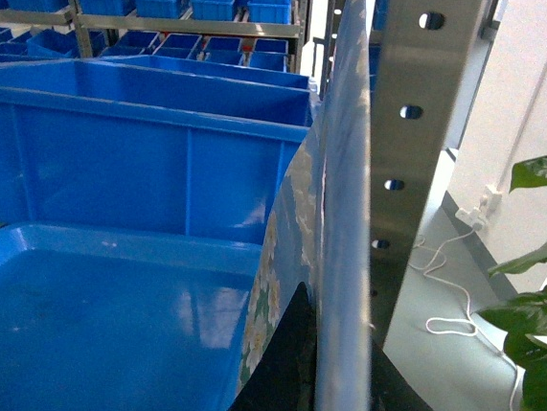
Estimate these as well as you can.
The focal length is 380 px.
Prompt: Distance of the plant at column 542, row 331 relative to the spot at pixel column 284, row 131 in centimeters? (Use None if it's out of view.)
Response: 91.0 cm

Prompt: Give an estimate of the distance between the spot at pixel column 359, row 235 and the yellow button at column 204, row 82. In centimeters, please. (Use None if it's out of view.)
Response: None

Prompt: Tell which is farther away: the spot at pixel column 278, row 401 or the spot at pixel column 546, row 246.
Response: the spot at pixel column 546, row 246

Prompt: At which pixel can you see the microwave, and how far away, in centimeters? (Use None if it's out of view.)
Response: None

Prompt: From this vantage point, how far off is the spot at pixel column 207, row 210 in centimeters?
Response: 42.9 cm

